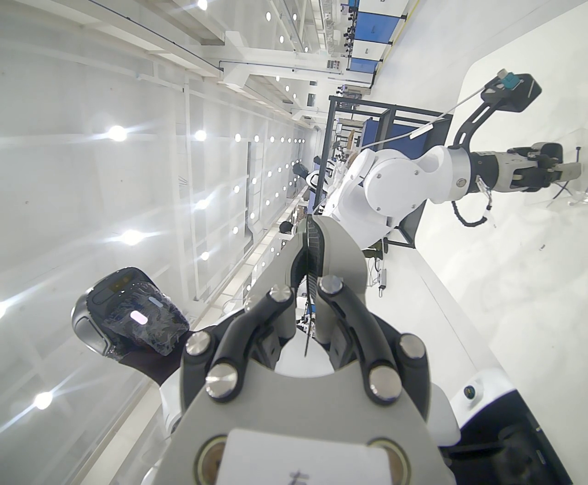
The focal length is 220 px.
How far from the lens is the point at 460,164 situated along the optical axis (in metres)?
0.278

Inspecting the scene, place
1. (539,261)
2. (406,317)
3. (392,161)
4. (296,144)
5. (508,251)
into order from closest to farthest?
(392,161) → (539,261) → (508,251) → (406,317) → (296,144)

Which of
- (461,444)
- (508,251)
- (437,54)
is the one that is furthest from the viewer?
(437,54)

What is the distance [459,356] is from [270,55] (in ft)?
19.985

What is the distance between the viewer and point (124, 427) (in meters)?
3.886

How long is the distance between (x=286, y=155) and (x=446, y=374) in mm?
6927

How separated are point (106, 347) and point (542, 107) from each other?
945 mm

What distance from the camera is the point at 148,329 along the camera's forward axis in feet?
1.433

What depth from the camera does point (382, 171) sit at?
27.8 centimetres

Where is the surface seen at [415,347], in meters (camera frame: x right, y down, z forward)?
(0.036, 0.037, 0.069)

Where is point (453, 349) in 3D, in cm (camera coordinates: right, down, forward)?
(98.1, 77.0, 139.2)

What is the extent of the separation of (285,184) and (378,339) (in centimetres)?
747.4

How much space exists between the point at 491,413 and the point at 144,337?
107.3 centimetres

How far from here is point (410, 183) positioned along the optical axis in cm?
28.3

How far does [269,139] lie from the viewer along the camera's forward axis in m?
6.995

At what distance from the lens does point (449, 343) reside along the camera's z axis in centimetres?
144.9

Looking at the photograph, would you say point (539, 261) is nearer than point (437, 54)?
Yes

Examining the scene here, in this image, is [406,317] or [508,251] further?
[406,317]

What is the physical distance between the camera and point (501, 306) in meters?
0.387

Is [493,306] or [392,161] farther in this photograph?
[493,306]

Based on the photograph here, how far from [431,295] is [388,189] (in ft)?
6.230

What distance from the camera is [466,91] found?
63.4 cm

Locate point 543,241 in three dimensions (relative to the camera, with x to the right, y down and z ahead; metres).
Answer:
(0.380, 0.017, 0.330)
